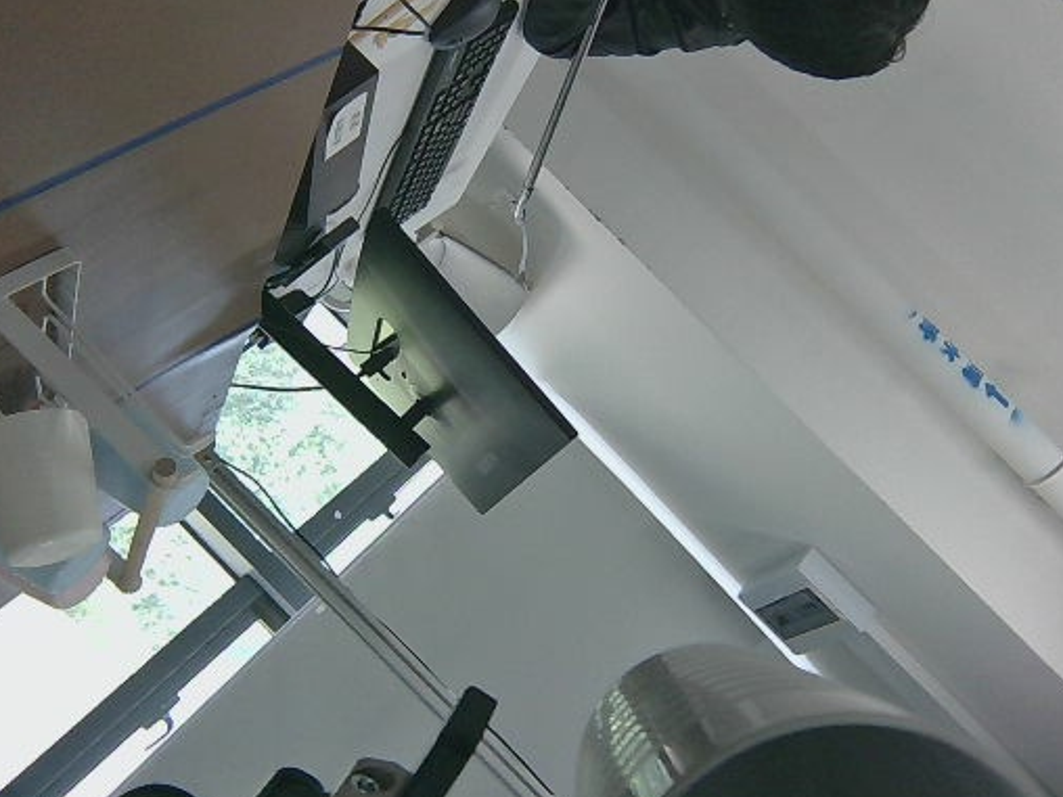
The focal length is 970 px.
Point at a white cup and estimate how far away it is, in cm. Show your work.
Position in the image: (26, 461)
Opposite edges: (17, 415), (47, 563)
Apparent size = √((47 - 17)² + (563 - 415)²) = 151 px
Actual size ≈ 9.2 cm
Distance = focal length · actual size / apparent size = 970 · 9.2 / 151 = 59.1 cm
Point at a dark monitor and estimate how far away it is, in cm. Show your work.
Position in the image: (486, 423)
Opposite edges: (356, 274), (529, 473)
Apparent size = √((529 - 356)² + (473 - 274)²) = 264 px
Actual size ≈ 31.0 cm
Distance = focal length · actual size / apparent size = 970 · 31.0 / 264 = 113.9 cm
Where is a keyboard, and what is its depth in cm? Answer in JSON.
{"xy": [453, 80], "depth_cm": 125.3}
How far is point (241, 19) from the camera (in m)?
0.62
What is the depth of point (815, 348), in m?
2.43
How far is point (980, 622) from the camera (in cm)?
237.4
